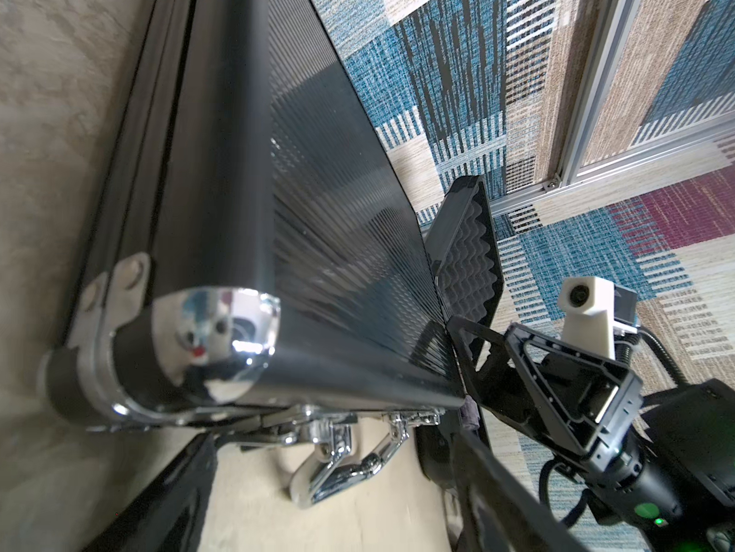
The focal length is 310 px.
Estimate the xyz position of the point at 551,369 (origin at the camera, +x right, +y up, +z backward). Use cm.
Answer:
(13.8, -6.6, -25.3)

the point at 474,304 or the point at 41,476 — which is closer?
the point at 41,476

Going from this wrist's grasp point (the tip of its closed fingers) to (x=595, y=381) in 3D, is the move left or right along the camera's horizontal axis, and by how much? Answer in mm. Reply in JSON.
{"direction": "right", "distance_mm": 170}

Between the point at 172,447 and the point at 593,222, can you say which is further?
the point at 593,222

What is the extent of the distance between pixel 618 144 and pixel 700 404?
670 millimetres

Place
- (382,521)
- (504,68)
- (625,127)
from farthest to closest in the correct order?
(625,127) → (504,68) → (382,521)

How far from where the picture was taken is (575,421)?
0.772 feet

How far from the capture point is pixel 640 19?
48.7 cm

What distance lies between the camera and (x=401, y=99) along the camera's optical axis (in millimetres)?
517

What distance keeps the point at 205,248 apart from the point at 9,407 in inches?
2.20

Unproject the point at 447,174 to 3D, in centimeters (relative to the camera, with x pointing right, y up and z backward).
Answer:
(17.5, 21.5, -71.2)

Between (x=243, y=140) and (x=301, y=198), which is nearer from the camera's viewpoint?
(x=243, y=140)

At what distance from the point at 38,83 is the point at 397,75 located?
1.589ft

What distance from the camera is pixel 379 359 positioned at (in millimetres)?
112

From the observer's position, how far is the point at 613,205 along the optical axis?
80.5cm

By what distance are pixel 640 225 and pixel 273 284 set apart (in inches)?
37.69

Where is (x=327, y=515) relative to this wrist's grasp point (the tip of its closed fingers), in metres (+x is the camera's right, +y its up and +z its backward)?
(-0.011, -0.065, -0.061)

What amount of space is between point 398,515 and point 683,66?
0.80 meters

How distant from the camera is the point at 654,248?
0.75 m

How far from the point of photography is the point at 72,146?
86 mm

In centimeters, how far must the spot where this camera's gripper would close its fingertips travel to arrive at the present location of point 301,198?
7.4

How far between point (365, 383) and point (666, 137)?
982 mm

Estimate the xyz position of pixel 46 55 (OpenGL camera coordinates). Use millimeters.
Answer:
(-102, 66, -85)

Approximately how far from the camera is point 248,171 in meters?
0.07

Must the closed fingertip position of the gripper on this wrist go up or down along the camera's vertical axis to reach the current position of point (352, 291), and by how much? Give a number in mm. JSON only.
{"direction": "up", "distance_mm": 43}

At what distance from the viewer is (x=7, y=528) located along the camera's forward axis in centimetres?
5.4

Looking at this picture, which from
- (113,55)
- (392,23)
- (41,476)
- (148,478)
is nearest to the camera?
(41,476)
